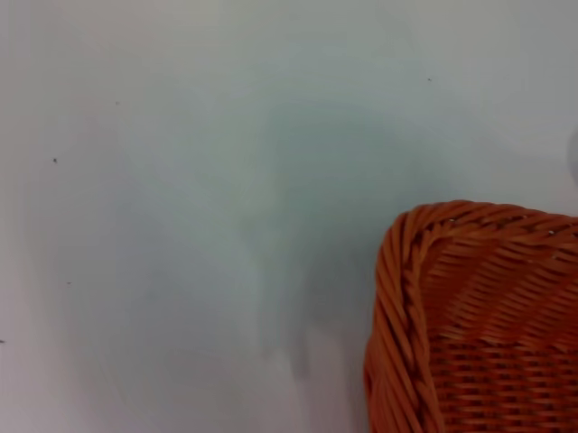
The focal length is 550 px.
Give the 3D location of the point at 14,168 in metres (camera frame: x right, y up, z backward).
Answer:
(-0.122, 0.023, -0.254)

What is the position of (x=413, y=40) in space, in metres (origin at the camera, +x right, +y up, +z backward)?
(0.088, 0.122, -0.376)

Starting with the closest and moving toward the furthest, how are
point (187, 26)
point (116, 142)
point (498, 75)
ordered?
point (116, 142)
point (187, 26)
point (498, 75)

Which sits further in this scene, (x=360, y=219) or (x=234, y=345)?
(x=360, y=219)

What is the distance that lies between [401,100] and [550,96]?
12.2cm

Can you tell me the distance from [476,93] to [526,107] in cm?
3.8

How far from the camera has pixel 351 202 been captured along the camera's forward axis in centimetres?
30.5

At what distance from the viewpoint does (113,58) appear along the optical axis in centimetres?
29.7

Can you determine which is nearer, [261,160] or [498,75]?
[261,160]

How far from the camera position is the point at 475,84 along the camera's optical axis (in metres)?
0.375

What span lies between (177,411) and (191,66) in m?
0.185

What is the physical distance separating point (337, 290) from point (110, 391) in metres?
0.116

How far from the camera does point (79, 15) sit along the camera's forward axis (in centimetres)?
30.2

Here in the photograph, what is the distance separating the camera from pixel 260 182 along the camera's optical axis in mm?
293

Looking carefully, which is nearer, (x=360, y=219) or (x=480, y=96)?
(x=360, y=219)

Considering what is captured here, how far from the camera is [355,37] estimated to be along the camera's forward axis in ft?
1.191

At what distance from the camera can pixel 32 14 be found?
0.293 meters

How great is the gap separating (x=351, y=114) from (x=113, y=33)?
0.468ft

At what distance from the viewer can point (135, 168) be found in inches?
10.76

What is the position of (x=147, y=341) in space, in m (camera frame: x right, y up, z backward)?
(-0.059, -0.053, -0.240)

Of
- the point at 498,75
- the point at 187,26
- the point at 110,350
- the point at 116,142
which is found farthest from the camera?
the point at 498,75

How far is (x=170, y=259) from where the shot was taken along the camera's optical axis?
259mm

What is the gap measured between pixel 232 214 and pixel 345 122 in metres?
0.098
